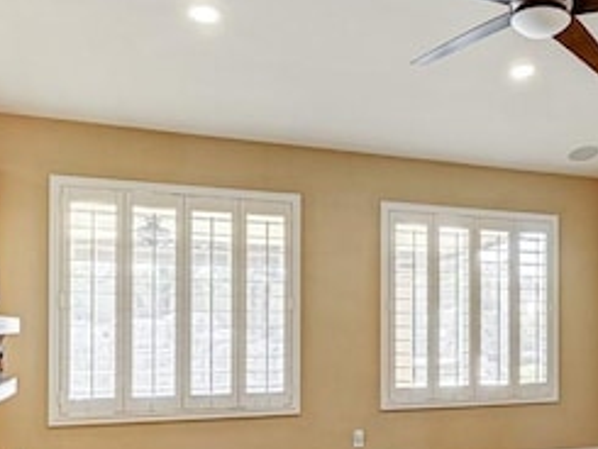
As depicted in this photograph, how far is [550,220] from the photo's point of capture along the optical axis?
6407 mm

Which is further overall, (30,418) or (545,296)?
(545,296)

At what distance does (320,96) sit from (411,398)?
2580 mm

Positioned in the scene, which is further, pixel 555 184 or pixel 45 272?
pixel 555 184

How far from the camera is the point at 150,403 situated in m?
5.44

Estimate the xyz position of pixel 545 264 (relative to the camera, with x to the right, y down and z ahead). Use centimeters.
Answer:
(232, 37, 635)

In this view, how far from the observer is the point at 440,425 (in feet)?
19.4

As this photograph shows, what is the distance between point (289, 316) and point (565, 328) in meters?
2.64

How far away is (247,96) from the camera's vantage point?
5236 millimetres

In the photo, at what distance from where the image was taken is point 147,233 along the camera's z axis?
5.59m

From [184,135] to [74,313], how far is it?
1548 mm

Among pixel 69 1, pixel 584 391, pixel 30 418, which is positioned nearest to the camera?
pixel 69 1

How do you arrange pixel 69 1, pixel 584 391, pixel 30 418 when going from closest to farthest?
pixel 69 1
pixel 30 418
pixel 584 391

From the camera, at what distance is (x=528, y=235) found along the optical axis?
633 cm

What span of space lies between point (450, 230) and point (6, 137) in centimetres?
340

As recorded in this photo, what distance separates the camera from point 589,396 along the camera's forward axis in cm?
627

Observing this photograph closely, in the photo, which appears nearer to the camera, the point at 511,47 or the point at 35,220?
the point at 511,47

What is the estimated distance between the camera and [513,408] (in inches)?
240

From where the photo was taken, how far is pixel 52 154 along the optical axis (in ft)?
18.3

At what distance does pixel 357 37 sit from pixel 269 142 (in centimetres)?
159

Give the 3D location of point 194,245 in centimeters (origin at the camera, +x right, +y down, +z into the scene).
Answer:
(-74, 19, 565)

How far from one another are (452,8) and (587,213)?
10.5ft

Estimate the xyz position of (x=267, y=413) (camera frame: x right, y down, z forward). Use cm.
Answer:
(-23, 151, 561)
